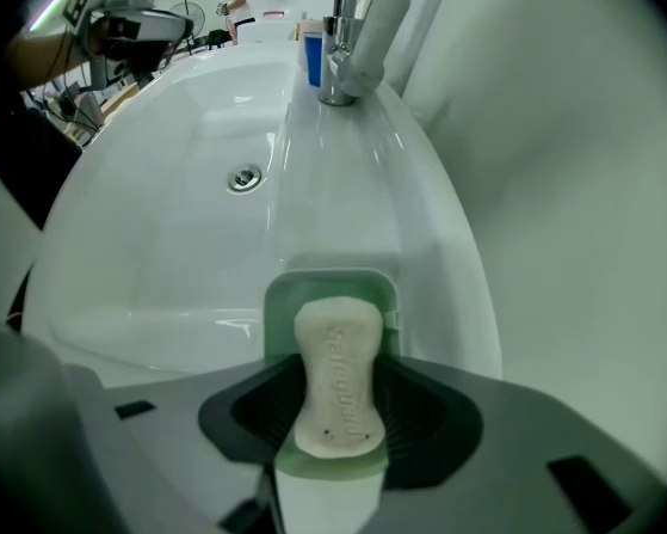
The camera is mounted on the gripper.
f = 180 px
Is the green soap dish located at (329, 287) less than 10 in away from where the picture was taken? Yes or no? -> yes
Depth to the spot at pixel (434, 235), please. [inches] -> roughly 4.5 in
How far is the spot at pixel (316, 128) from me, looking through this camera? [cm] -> roughly 19.2 cm
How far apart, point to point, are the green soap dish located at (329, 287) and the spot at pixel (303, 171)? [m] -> roughly 0.125 m
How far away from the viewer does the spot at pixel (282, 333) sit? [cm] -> roughly 12.3 cm
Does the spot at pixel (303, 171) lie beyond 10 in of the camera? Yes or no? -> no
